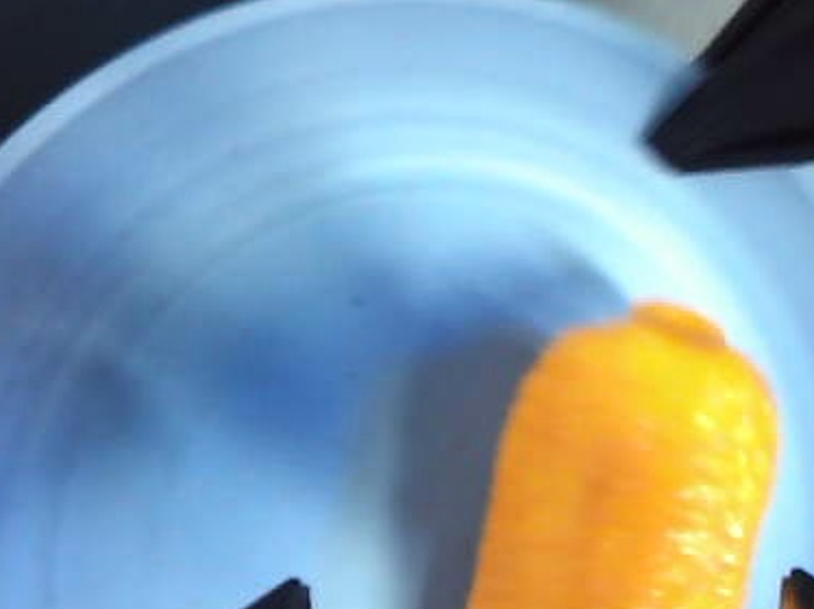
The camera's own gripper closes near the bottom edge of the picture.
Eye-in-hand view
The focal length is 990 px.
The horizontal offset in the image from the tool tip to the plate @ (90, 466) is 9.5 centimeters left.
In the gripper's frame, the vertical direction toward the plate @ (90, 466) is down.
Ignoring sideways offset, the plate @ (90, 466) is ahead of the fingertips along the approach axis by 7.9 centimeters.
